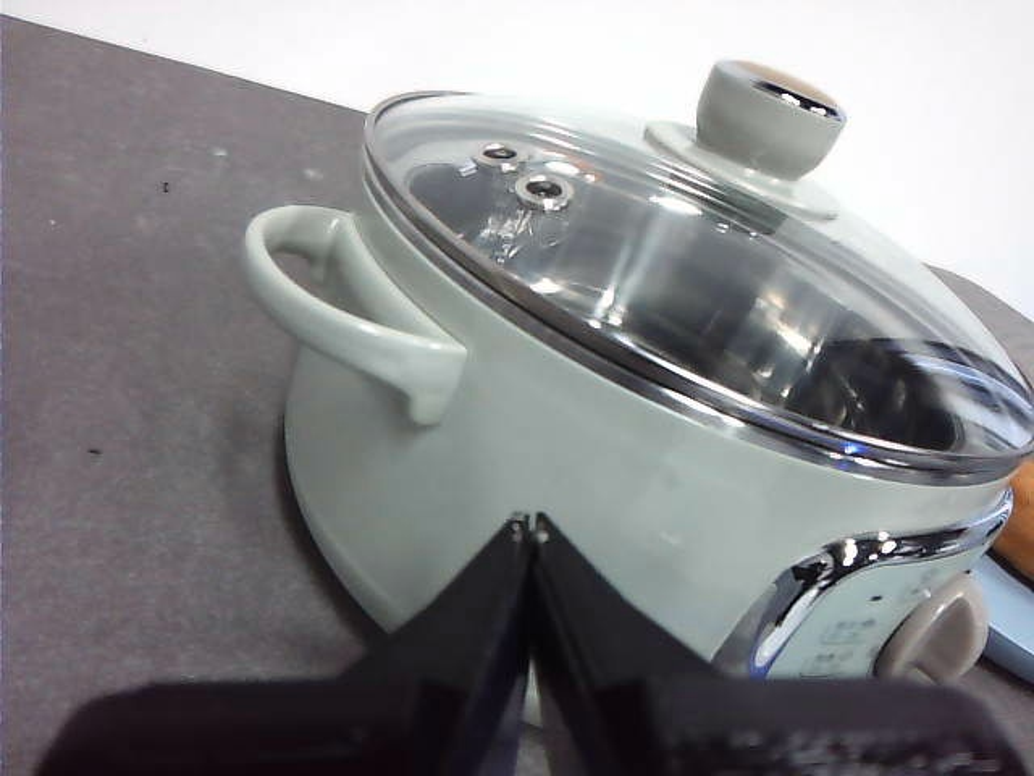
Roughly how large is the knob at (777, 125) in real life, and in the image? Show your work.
Physical size ≈ 4.4 cm
Edge pixels: (701, 93), (829, 147)
Size in the image = √((829 − 701)² + (147 − 93)²) = 139 px
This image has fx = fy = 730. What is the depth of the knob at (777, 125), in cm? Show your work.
Depth = focal length × physical size / size in the image = 730 × 4.4 / 139 = 23.1 cm
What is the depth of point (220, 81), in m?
0.650
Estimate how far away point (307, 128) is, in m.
0.625
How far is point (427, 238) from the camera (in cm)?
18.9
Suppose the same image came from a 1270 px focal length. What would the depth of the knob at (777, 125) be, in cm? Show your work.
Depth = focal length × physical size / size in the image = 1270 × 4.4 / 139 = 40.2 cm
